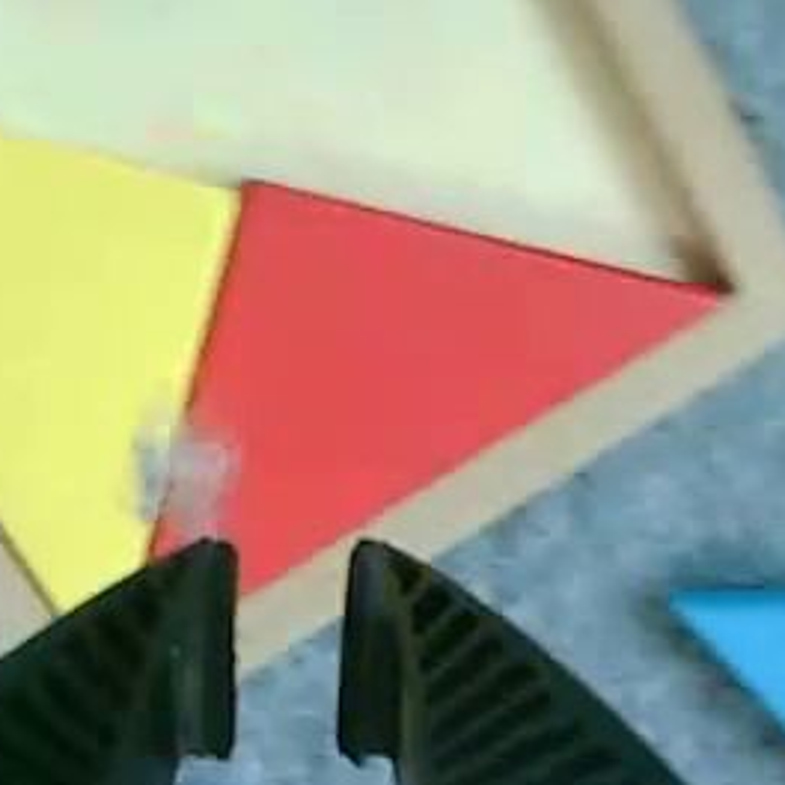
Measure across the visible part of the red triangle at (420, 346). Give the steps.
True size ≈ 3.9 cm
Endpoints: (332, 201), (482, 447)
Apparent size = sqrt((482 - 332)^2 + (447 - 201)^2) = 288 px
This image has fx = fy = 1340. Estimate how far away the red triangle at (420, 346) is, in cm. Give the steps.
Depth = focal length * true size / apparent size = 1340 * 3.9 / 288 = 18.1 cm
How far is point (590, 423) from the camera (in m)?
0.183
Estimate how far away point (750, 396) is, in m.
0.195
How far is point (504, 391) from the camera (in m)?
0.181
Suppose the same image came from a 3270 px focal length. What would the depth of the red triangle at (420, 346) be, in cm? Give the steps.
Depth = focal length * true size / apparent size = 3270 * 3.9 / 288 = 44.3 cm
